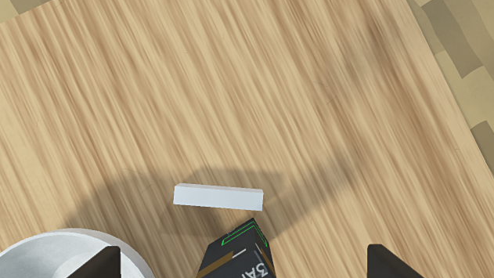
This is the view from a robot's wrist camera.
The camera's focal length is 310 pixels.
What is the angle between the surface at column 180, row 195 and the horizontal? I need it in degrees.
0 degrees
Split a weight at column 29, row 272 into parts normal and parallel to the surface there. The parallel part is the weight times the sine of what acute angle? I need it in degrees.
44 degrees
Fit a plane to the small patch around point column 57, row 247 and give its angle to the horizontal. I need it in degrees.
44 degrees
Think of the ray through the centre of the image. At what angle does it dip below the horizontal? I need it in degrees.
89 degrees
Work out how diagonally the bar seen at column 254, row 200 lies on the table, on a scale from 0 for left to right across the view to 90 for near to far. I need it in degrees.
5 degrees
